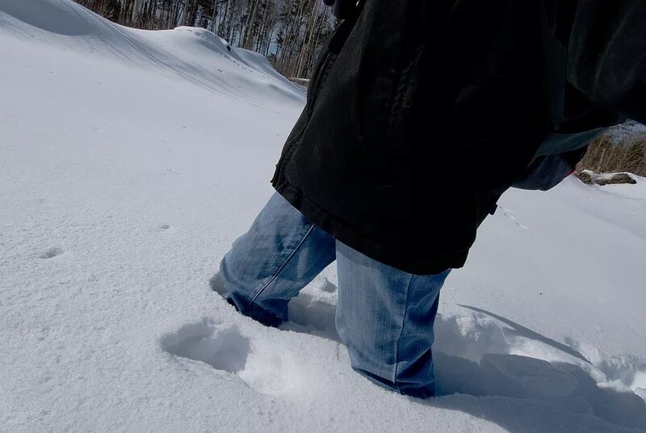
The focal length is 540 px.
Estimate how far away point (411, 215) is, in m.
0.86
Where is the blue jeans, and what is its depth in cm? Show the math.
Position in the image: (362, 302)
Edge pixels: (241, 237), (431, 354)
Apparent span = √((431 − 241)² + (354 − 237)²) = 223 px
Actual span ≈ 43.9 cm
Distance = focal length × actual span ÷ apparent span = 540 × 43.9 ÷ 223 = 106.3 cm
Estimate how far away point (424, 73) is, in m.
0.81
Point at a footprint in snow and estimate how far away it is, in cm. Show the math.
Position in the image: (236, 356)
Edge pixels: (168, 334), (300, 380)
Apparent span = √((300 − 168)² + (380 − 334)²) = 140 px
Actual span ≈ 27.8 cm
Distance = focal length × actual span ÷ apparent span = 540 × 27.8 ÷ 140 = 107.2 cm
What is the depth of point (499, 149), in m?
0.84
